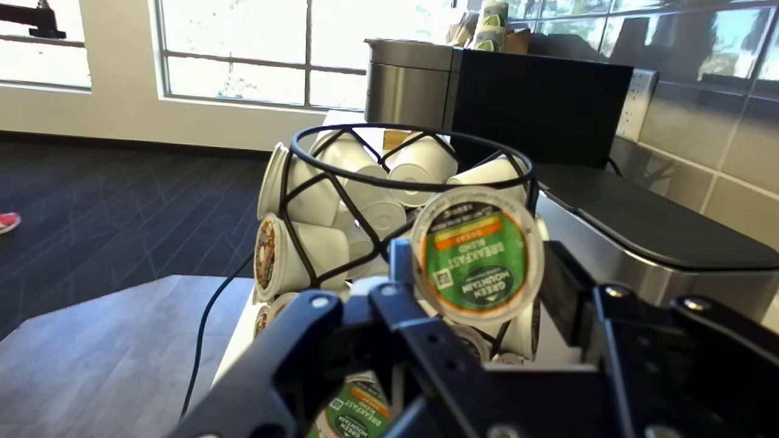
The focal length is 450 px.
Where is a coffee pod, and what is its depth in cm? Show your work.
Pixel: (481, 243)
Opposite edges: (467, 185), (489, 324)
Span in the image = √((489 - 467)² + (324 - 185)²) = 141 px
Real span ≈ 5.0 cm
Depth = focal length · real span / span in the image = 450 · 5.0 / 141 = 16.0 cm
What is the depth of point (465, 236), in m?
0.160
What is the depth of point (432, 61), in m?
0.637
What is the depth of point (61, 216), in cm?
271.7
